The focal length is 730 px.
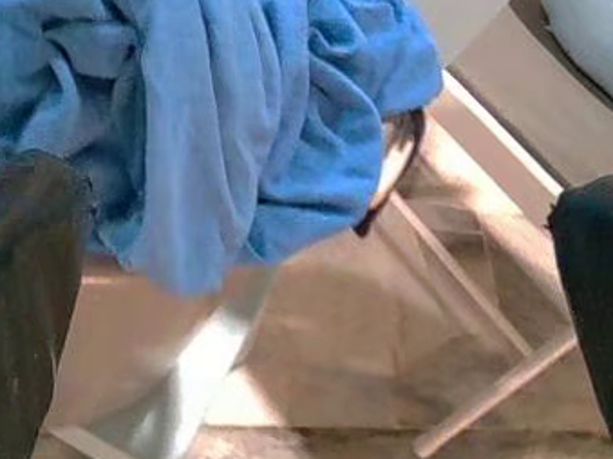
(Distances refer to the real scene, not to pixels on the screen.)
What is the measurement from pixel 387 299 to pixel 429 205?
20.6 cm

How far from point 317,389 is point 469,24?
0.566 m

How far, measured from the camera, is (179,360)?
0.584 m

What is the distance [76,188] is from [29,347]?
2.4 cm

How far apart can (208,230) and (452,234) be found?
38.26 inches

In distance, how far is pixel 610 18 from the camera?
75.8 cm

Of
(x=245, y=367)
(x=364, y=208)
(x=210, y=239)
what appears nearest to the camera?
(x=210, y=239)

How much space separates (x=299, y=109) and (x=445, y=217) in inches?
36.32

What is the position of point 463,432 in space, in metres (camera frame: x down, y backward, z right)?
(0.270, -0.997, 0.208)

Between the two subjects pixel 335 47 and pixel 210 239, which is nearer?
pixel 210 239

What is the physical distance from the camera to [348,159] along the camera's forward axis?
32.9 centimetres

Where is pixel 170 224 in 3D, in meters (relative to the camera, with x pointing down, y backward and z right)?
(-0.001, -0.230, -0.043)

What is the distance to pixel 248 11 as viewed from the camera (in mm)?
264

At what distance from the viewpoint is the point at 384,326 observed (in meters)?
1.043

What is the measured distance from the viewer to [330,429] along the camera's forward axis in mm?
934

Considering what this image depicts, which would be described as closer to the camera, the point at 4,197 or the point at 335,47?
the point at 4,197

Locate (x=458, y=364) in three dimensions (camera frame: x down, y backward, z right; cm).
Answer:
(18.9, -105.4, 21.4)

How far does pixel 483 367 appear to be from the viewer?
3.493 feet

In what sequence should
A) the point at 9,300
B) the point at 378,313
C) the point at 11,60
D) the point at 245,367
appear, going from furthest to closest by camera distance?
the point at 378,313
the point at 245,367
the point at 11,60
the point at 9,300

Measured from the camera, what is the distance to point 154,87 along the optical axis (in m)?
0.218

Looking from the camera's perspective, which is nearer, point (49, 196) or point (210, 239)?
point (49, 196)

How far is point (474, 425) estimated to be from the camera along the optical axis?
1.008m

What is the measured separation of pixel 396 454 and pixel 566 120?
471mm
